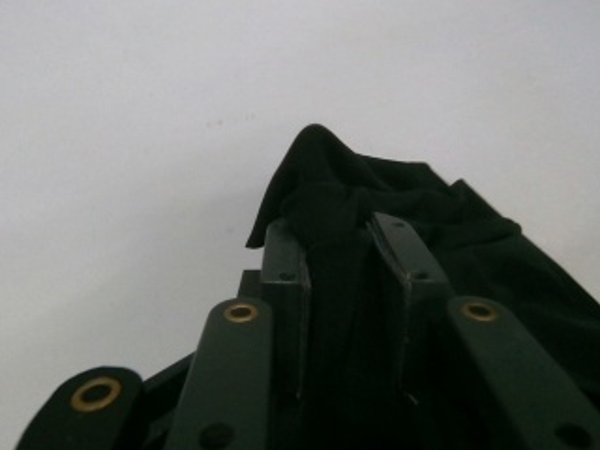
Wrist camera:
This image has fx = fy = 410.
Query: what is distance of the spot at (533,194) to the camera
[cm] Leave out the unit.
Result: 21.7
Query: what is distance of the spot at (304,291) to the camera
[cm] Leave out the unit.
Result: 8.1
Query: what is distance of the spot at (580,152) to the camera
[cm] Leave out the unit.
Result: 24.2
